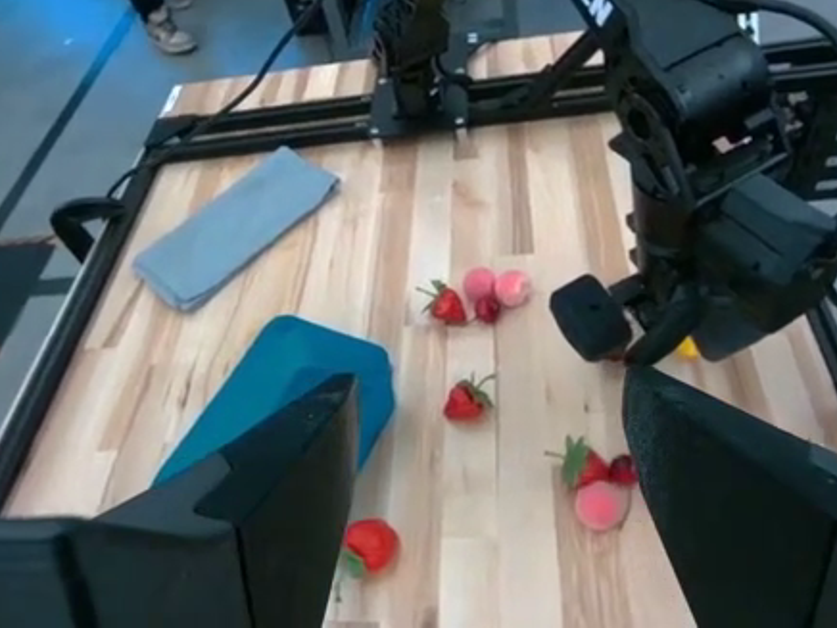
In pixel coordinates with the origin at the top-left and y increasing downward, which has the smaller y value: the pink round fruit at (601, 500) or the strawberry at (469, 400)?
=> the strawberry
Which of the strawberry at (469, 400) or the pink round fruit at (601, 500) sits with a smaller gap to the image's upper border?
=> the strawberry
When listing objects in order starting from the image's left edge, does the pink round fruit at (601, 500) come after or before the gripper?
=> after
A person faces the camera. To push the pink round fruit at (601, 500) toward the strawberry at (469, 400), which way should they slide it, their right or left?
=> right
